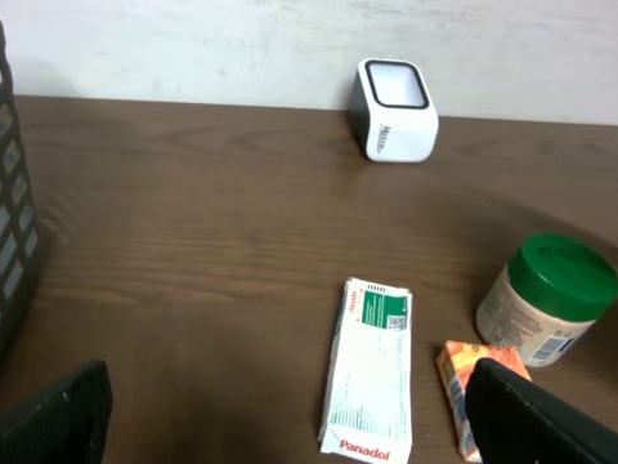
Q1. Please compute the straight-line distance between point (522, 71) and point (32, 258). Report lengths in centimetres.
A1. They're about 67.6 centimetres apart.

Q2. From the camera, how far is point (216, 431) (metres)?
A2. Close to 0.257 metres.

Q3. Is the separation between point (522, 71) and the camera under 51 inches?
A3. Yes.

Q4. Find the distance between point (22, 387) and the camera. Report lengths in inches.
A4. Maybe 10.1 inches.

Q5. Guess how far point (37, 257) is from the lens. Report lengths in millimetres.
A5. Close to 300 millimetres.

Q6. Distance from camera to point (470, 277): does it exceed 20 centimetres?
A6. Yes.

